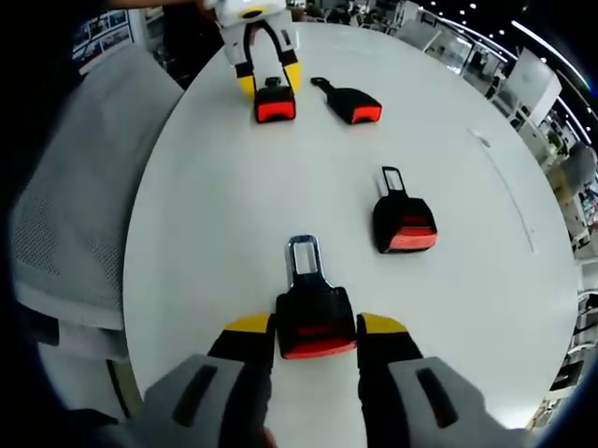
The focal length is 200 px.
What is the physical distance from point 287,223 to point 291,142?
3.97 inches

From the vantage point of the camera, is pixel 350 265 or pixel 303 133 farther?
pixel 303 133

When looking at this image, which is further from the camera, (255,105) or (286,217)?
(255,105)

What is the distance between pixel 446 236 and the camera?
0.541 feet

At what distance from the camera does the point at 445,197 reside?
0.186m

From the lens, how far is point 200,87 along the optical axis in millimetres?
282

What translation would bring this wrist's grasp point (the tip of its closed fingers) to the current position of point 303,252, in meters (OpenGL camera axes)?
(-0.006, 0.043, -0.028)

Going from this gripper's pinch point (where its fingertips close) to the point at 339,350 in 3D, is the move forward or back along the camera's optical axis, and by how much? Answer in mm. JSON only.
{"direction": "back", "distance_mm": 22}

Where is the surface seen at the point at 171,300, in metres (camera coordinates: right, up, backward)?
(-0.112, -0.060, -0.130)

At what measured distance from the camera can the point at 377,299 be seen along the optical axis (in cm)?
14.0

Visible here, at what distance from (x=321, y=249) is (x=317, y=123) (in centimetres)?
16.2

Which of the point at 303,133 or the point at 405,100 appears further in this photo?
the point at 405,100

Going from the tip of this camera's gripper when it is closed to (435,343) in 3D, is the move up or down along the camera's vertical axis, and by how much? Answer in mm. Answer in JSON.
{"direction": "down", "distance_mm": 38}

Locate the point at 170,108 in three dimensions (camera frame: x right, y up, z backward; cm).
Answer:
(-26.2, 23.3, -26.3)

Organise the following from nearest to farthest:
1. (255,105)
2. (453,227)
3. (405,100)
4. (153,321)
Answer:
1. (153,321)
2. (453,227)
3. (255,105)
4. (405,100)

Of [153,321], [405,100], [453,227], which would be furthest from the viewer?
[405,100]

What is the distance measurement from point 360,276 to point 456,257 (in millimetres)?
110

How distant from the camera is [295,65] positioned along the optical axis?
0.644 ft

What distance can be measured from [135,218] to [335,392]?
0.254 metres

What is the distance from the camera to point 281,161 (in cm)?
19.2

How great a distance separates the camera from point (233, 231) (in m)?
0.159

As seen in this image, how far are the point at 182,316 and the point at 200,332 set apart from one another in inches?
0.80

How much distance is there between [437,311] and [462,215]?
119 mm

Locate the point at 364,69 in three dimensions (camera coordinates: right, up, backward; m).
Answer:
(0.138, 0.374, -0.337)

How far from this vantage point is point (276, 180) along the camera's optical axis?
0.181 metres

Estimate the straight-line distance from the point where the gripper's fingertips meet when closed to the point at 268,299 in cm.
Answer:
3.5

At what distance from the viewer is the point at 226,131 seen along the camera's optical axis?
0.213 meters
